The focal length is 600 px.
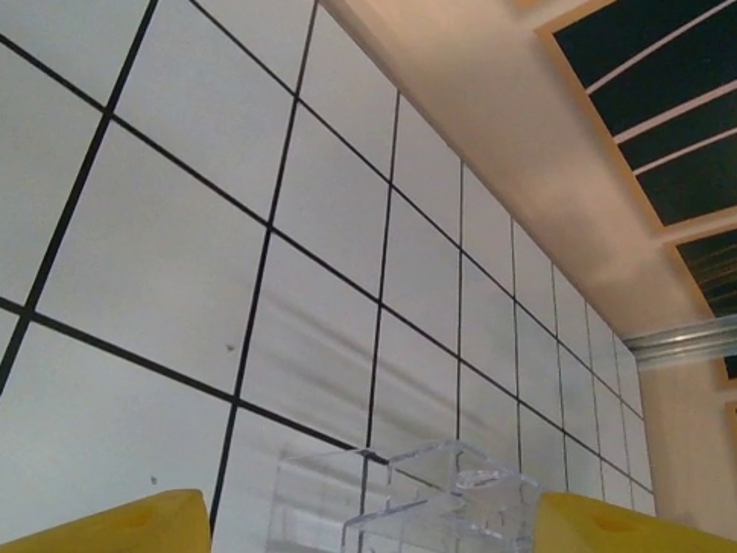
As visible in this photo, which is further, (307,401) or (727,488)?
(727,488)

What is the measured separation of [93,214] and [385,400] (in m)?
0.203

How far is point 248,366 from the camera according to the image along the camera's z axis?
0.951ft

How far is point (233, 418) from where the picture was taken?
274mm

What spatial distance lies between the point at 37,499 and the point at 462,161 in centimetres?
46.5

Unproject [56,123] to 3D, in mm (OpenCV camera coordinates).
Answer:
(-127, -62, 244)

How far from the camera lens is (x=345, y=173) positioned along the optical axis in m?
0.402

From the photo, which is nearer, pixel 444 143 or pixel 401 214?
pixel 401 214

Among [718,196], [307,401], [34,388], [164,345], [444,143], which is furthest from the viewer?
[718,196]

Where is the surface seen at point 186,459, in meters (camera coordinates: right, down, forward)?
(-0.077, 0.077, 0.248)

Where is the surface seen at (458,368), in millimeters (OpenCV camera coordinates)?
(68, 70, 453)

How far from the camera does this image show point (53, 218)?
0.232 m

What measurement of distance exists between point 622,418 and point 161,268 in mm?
665

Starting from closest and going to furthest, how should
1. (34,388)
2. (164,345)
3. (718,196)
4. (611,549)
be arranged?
(611,549)
(34,388)
(164,345)
(718,196)

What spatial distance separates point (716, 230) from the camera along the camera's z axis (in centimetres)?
68.2

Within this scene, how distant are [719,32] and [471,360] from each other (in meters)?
0.321

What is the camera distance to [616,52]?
19.59 inches

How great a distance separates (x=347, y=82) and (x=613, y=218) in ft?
1.254

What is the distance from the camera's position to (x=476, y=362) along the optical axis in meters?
0.479

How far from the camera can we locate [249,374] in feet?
0.950

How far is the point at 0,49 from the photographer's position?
0.766ft

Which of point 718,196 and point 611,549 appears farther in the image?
point 718,196

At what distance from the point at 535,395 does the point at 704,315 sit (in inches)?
17.16
